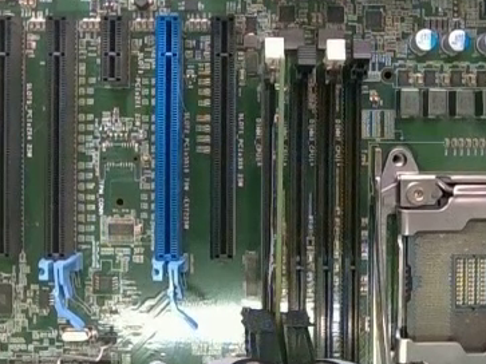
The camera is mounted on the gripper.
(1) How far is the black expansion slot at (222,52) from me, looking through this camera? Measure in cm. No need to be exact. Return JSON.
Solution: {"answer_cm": 20}
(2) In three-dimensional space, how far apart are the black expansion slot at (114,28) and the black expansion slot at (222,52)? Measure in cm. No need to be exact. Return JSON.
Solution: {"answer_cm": 4}
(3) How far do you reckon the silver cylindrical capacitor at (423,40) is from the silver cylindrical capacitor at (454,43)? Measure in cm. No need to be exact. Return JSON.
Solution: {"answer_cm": 1}
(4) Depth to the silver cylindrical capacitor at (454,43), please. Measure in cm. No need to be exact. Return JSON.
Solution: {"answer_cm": 20}
